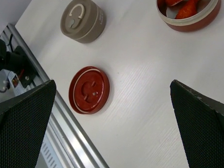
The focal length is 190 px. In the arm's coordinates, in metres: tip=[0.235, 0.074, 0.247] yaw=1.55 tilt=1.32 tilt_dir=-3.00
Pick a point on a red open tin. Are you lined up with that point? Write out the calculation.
Red open tin: pixel (197, 24)
Where the gripper would land if lowered vertically: (184, 114)
Gap right in the picture ≈ 0.051 m
Gap up in the picture ≈ 0.153 m
Picture right, in the arm's axes = (cos(yaw), sin(yaw)) = (cos(1.55), sin(1.55)) = (0.021, 1.000)
Picture up, in the arm's axes = (-sin(yaw), cos(yaw)) = (-1.000, 0.021)
Move = gap right · picture right + gap up · picture up = 0.051 · (0.021, 1.000) + 0.153 · (-1.000, 0.021) = (-0.152, 0.054) m
Goal = tip + move = (0.235, 0.074) + (-0.152, 0.054) = (0.083, 0.128) m
Length of the move = √((-0.152)² + 0.054²) = 0.161 m
Lined up (within 0.02 m)? 0.161 ≥ 0.02, so no
